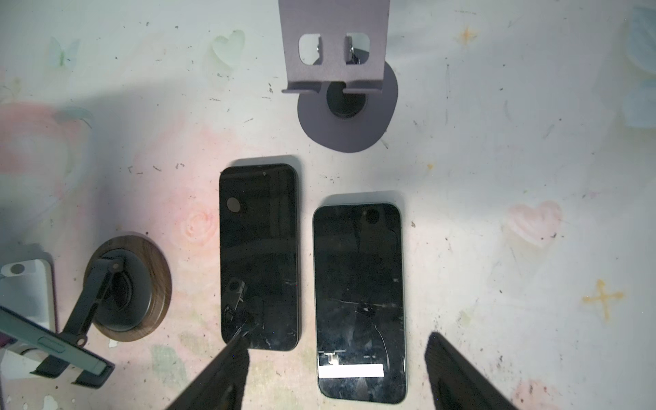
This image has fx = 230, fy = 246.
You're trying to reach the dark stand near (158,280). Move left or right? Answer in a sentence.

To bring the tool in line with the dark stand near (158,280), nudge it left.

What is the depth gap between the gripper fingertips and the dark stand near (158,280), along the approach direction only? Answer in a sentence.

Looking down the gripper's axis, the fingertips are behind the dark stand near (158,280) by 10.2 cm.

